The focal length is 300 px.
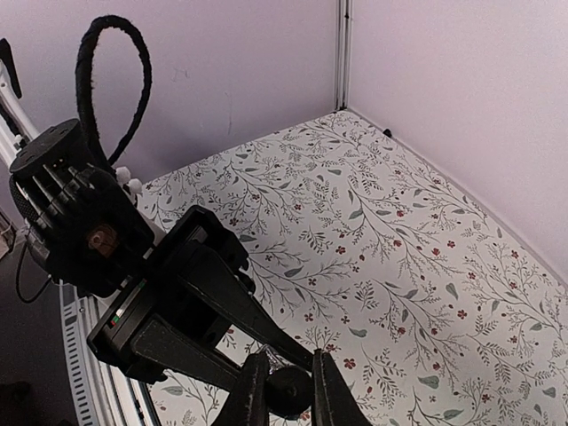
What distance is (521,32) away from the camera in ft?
1.115

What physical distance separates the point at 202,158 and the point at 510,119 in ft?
2.409

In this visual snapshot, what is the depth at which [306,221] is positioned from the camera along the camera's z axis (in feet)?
1.844

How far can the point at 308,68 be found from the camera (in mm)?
771

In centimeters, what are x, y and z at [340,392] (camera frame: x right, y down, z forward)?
(1.4, 4.6, 6.7)

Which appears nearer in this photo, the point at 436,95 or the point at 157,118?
the point at 436,95

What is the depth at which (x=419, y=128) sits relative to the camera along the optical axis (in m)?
0.670

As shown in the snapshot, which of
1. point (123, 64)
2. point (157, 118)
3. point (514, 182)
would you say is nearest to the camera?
point (514, 182)

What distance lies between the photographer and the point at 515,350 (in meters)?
0.348

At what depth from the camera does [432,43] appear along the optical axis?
0.520 metres

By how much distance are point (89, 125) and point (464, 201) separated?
664 millimetres

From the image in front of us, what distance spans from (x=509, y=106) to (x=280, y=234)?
0.499m

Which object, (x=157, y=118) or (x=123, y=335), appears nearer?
(x=123, y=335)

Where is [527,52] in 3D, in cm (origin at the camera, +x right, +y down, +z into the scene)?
(41.4, -27.0, 34.9)

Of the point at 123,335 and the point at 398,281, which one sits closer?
the point at 123,335

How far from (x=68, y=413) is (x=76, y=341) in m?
0.128

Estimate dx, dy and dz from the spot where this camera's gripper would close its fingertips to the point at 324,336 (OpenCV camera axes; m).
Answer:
(0.055, 0.129, 0.315)

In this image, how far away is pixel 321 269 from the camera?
0.489 m

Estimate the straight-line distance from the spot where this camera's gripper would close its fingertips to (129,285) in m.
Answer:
0.094

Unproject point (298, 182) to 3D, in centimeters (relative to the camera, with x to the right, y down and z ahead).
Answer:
(2.9, -6.1, 63.7)

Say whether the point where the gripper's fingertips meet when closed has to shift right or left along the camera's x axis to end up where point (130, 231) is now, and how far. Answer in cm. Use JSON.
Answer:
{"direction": "left", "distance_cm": 5.7}

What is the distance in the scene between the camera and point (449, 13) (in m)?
0.447

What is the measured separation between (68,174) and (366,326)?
0.427 metres

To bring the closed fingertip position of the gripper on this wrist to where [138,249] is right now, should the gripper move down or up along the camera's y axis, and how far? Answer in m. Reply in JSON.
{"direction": "up", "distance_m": 0.037}

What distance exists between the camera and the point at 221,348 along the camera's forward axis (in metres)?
0.401

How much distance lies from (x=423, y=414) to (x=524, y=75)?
1.845 feet

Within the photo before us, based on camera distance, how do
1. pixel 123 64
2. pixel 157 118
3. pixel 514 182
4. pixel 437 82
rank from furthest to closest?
1. pixel 157 118
2. pixel 437 82
3. pixel 123 64
4. pixel 514 182
